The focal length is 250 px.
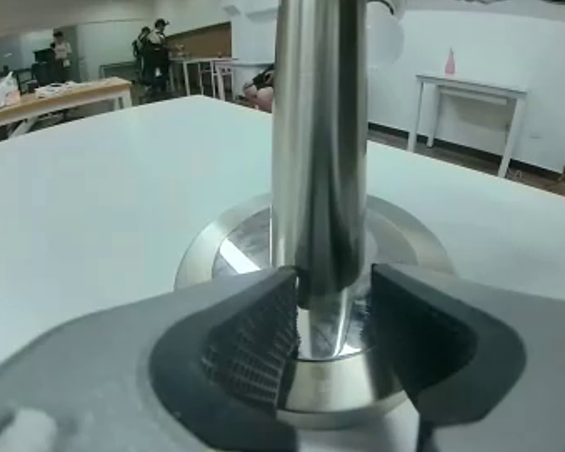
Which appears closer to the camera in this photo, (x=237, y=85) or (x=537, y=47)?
(x=537, y=47)

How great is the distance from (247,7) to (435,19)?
283.1 cm

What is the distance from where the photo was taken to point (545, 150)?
1.395 metres

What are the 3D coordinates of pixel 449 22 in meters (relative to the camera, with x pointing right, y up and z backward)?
(1.436, 1.692, -1.381)

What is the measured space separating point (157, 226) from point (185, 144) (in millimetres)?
194

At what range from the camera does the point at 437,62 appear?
168.0 cm

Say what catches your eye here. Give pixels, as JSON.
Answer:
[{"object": "lamp pole", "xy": [320, 60]}]

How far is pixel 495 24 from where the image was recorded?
3.662 ft

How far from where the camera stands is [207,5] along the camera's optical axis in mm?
3537

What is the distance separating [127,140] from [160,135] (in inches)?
2.42

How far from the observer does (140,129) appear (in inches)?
17.88

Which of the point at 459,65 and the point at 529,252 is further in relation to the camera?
the point at 459,65

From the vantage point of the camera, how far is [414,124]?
5.621 ft

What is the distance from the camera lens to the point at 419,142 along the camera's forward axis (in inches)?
90.49

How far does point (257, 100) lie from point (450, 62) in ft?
5.879

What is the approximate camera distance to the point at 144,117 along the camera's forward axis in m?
0.516

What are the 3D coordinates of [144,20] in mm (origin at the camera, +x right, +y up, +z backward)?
(-3547, 4439, -4367)

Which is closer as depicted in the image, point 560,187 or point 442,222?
point 442,222
